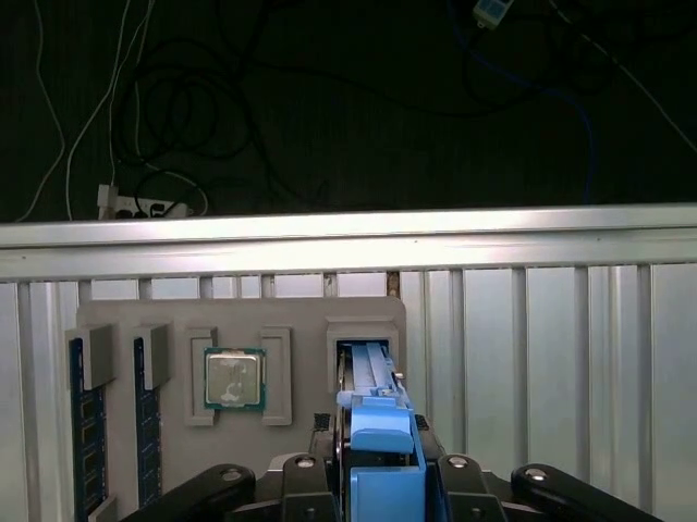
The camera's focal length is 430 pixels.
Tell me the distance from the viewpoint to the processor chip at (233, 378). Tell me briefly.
Estimated at 256 mm.
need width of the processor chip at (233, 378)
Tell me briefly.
Somewhere near 36 mm.
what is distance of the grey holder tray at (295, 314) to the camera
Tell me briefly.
About 267 mm from the camera.
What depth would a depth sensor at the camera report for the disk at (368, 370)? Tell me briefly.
It's about 189 mm away.
